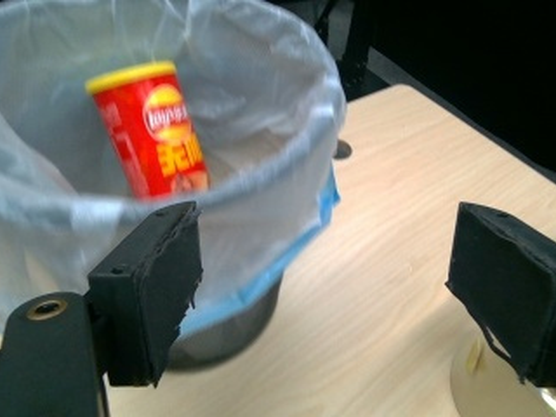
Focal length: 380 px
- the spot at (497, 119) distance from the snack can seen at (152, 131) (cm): 148.5
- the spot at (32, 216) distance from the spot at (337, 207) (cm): 39.9
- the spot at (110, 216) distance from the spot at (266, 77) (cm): 18.8
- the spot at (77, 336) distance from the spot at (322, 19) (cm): 131.3
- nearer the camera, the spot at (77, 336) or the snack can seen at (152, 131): spot at (77, 336)
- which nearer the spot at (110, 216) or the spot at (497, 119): spot at (110, 216)
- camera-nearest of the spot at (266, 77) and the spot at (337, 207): spot at (266, 77)
